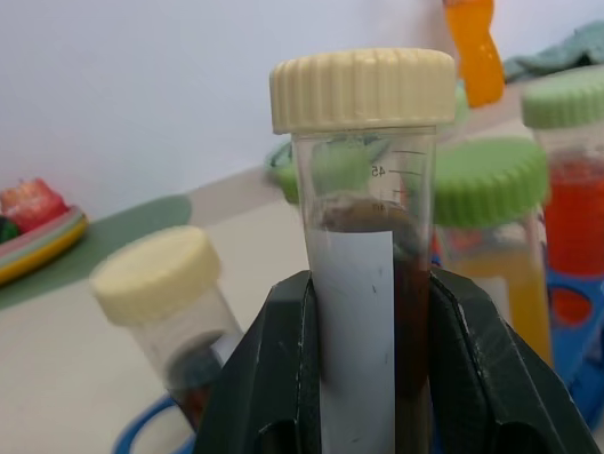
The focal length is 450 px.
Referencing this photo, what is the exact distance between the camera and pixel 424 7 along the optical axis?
63.4 cm

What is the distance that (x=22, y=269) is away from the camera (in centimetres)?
53.9

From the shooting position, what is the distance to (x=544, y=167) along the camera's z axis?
4.19 inches

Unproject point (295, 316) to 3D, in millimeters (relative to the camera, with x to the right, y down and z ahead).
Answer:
(-1, 15, 75)

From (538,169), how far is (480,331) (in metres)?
0.05

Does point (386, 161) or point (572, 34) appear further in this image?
point (572, 34)

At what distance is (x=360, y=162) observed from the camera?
0.08 metres

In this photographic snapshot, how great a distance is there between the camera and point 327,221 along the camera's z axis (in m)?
0.08

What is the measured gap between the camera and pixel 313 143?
7.8cm

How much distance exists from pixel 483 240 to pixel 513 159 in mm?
20

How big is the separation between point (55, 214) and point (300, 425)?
64.3cm

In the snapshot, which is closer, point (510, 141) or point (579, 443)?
point (579, 443)

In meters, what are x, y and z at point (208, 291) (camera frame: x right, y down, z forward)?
(-0.028, 0.020, 0.140)

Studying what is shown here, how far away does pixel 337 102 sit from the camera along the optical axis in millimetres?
72

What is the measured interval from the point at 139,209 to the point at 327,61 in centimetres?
63.1

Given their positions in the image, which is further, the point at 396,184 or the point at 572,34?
the point at 572,34

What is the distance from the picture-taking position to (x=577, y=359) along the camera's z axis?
0.14 metres

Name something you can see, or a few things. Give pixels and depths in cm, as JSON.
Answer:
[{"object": "dark cream-capped tube", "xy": [363, 311], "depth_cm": 7.8}]
